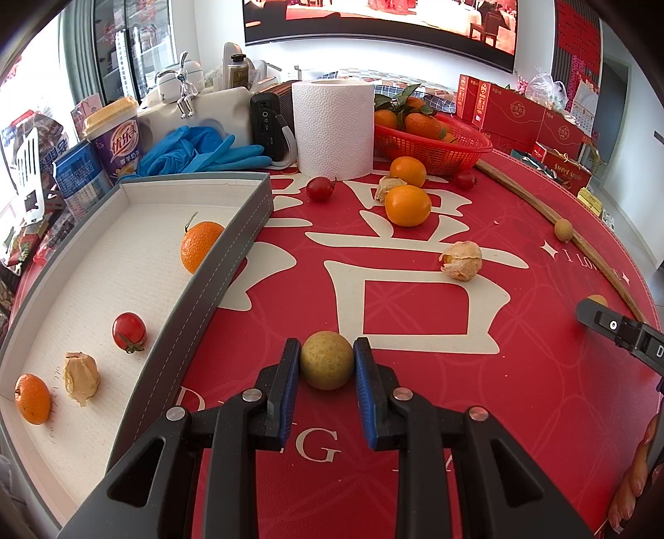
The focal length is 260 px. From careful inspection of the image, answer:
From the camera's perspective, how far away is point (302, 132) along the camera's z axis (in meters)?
0.214

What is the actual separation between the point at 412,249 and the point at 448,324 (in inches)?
2.52

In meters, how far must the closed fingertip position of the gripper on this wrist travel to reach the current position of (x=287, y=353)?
0.030

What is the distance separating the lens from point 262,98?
0.703 feet

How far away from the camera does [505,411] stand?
10.1cm

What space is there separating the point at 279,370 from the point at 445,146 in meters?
0.237

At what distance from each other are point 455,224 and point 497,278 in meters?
0.064

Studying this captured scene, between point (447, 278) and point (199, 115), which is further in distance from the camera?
point (199, 115)

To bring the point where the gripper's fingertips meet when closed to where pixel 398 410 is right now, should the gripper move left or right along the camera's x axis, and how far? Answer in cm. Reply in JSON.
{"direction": "right", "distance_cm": 2.4}

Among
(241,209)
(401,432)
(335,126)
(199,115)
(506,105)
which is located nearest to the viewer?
(401,432)

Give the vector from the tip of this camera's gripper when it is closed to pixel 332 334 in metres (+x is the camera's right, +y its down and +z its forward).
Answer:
(0.003, -0.011, -0.016)

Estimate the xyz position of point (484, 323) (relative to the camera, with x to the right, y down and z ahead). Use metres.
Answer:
(0.100, 0.025, 0.137)

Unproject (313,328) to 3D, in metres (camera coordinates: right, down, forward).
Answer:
(-0.007, 0.025, 0.140)

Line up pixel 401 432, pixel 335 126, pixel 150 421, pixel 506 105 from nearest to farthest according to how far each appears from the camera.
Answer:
pixel 401 432 → pixel 150 421 → pixel 335 126 → pixel 506 105

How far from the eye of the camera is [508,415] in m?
0.099

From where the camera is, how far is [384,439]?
65 mm

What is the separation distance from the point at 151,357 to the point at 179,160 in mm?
238

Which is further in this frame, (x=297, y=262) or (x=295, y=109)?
(x=295, y=109)

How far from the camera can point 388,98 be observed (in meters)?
0.230

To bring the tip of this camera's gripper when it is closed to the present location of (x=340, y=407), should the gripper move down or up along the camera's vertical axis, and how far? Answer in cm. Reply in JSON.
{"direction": "down", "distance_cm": 2.5}

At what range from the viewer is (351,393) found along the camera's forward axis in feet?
0.381

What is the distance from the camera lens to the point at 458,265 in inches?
5.74

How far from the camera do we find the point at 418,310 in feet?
0.477

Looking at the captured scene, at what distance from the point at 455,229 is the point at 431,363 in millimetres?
126

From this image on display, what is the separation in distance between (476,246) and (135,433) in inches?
8.60

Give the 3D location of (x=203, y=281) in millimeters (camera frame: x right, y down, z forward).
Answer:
(-66, -1, 126)

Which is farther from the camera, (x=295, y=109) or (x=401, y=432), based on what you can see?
(x=295, y=109)
